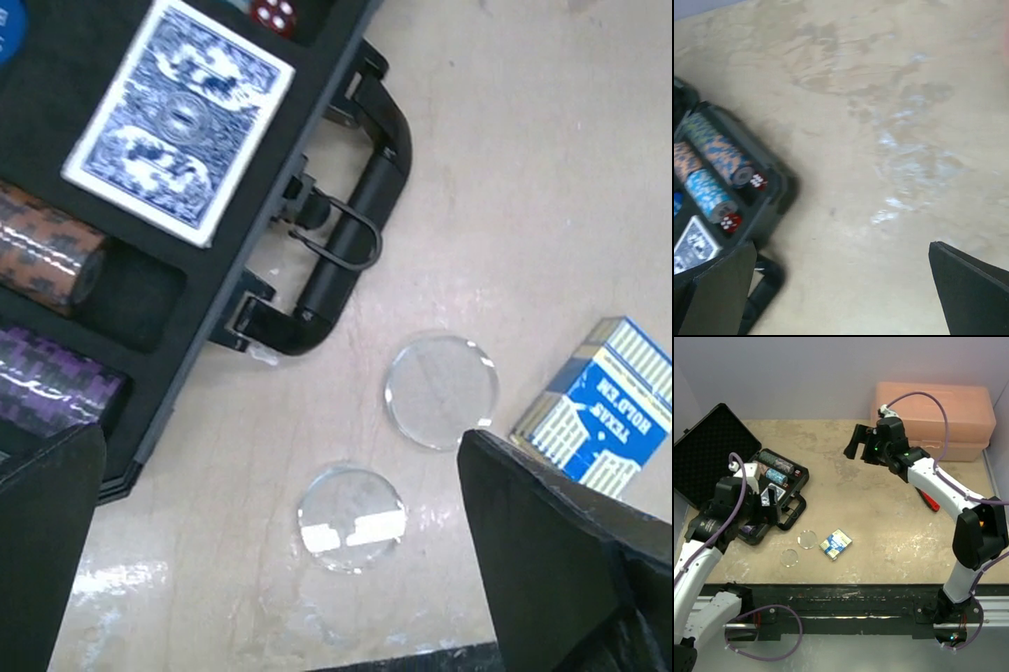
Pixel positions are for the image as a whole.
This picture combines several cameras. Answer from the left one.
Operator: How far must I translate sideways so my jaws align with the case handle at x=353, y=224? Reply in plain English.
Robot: For the case handle at x=353, y=224: 2.9 cm to the right.
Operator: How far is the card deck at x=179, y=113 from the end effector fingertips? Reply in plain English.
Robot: Distance is 17.1 cm.
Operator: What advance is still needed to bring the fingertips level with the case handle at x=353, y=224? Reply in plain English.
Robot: Roughly 16.8 cm ahead of the tips.
